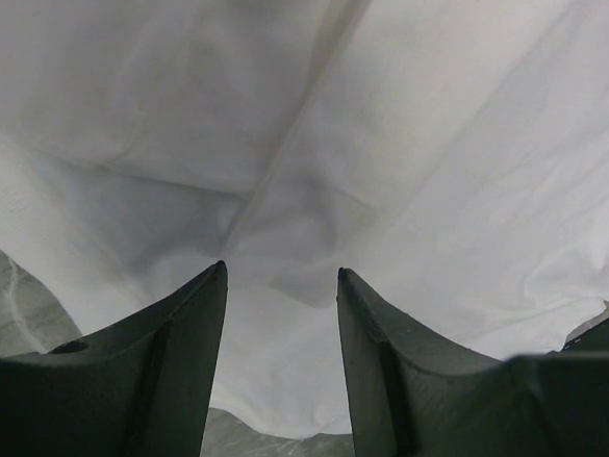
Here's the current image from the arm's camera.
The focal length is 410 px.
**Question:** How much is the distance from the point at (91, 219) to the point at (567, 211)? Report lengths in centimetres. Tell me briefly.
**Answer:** The distance of the point at (91, 219) from the point at (567, 211) is about 24.5 centimetres.

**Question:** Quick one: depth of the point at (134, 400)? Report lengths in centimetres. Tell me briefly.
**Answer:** The z-distance from the camera to the point at (134, 400) is 6.9 centimetres.

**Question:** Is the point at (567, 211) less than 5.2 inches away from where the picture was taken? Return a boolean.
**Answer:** False

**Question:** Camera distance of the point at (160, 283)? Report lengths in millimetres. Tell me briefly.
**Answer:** From the lens, the point at (160, 283) is about 157 millimetres away.

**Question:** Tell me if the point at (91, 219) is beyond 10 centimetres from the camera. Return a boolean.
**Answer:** True

